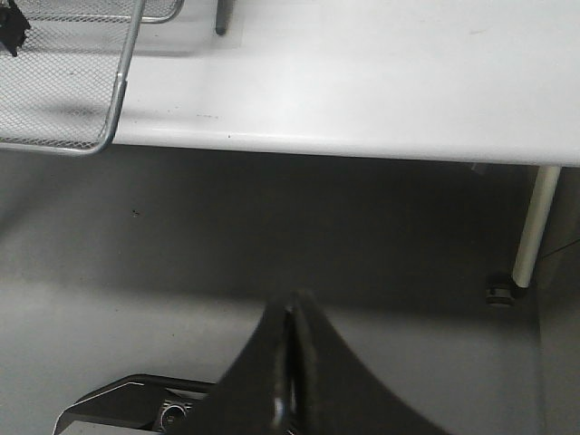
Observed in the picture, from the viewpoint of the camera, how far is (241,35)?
44.1cm

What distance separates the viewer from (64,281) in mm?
1181

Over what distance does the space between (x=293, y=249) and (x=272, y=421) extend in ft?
3.55

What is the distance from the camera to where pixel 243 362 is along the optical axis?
8.0 cm

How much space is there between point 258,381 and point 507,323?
1.10 meters

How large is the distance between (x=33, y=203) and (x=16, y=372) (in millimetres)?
448

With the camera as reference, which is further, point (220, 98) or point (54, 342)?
point (54, 342)

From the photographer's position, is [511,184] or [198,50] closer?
[198,50]

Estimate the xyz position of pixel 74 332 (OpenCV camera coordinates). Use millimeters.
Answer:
(-534, 315, 1132)

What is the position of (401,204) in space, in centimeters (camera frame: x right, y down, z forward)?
(29.4, -0.7, 114.4)

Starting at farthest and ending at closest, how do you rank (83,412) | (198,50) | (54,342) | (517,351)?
(54,342), (517,351), (83,412), (198,50)

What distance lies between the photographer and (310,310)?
0.10 m

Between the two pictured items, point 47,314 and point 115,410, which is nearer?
point 115,410

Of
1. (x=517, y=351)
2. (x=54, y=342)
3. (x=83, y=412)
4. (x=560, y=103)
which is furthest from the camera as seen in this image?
(x=54, y=342)

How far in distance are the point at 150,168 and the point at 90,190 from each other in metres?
0.18

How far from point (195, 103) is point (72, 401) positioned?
37.83 inches

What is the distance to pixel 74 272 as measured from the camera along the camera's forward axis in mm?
1188

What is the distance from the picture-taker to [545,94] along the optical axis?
1.305ft

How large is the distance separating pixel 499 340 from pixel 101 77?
3.205 ft

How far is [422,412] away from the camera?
99.0cm

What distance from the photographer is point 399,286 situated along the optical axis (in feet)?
3.55

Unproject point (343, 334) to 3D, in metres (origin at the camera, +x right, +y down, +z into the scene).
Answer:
(0.132, 0.303, 1.059)

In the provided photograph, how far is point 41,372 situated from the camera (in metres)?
1.10
